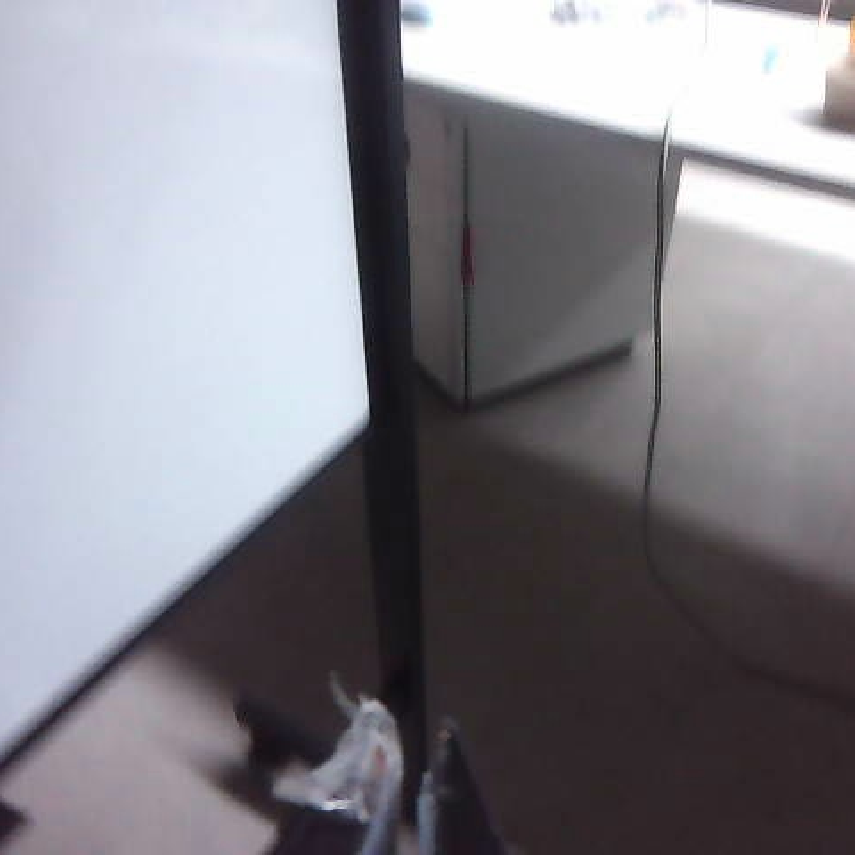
Query: How far must the fingertips go to be at the whiteboard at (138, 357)?
Result: approx. 32.9 centimetres
